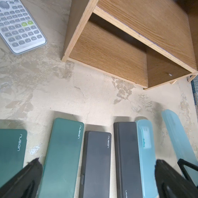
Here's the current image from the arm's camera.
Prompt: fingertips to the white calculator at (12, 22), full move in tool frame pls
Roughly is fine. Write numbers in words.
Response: one hundred eighty-seven millimetres to the left, one hundred nine millimetres up and two hundred thirty-three millimetres forward

